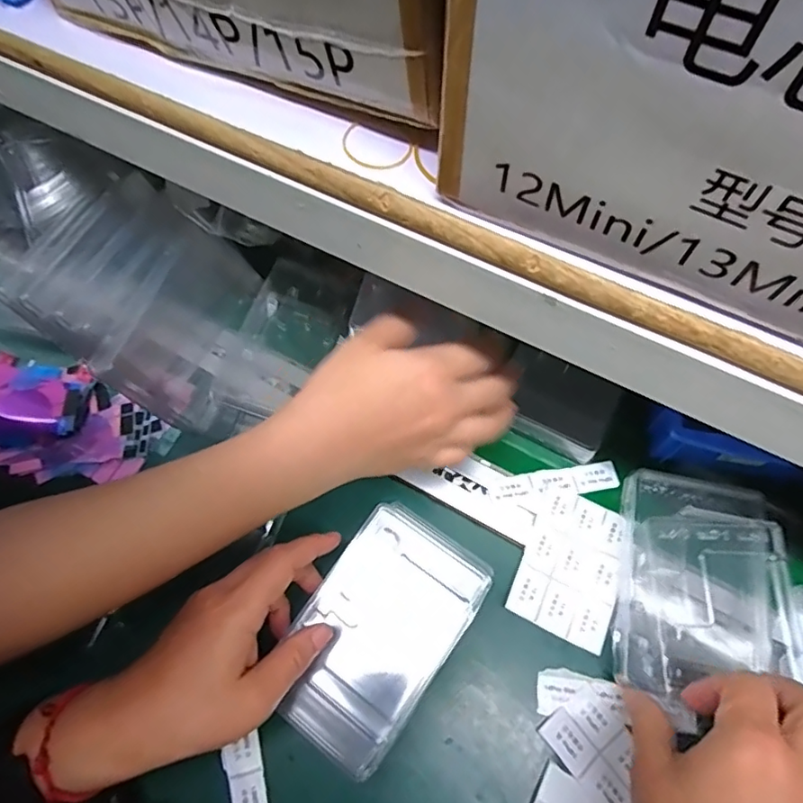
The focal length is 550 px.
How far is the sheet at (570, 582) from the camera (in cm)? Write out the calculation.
Edge pixels: (575, 492), (555, 635)
Real size ~ 9.9 cm
Size in pixels = sqrt((575 - 555)**2 + (635 - 492)**2) = 144 px
Distance = focal length * real size / size in pixels = 550 * 9.9 / 144 = 37.8 cm
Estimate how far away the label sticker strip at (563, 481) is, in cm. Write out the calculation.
Edge pixels: (489, 492), (617, 475)
Real size ~ 9.4 cm
Size in pixels = sqrt((617 - 489)**2 + (492 - 475)**2) = 129 px
Distance = focal length * real size / size in pixels = 550 * 9.4 / 129 = 40.1 cm
